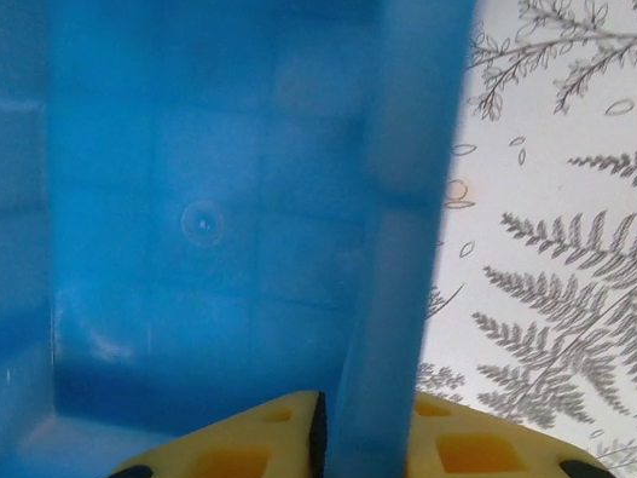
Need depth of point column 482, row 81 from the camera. 15.3 centimeters
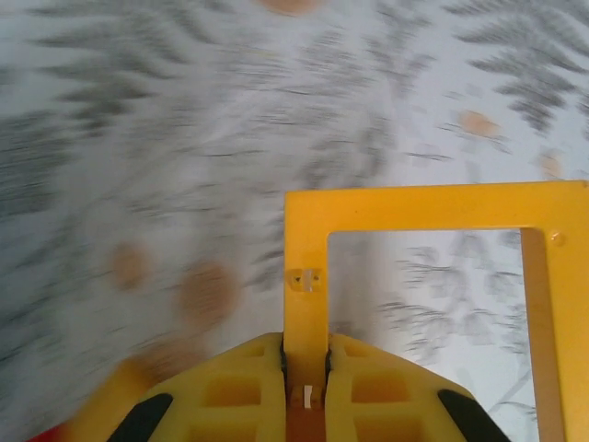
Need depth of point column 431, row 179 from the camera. 17.9 centimeters
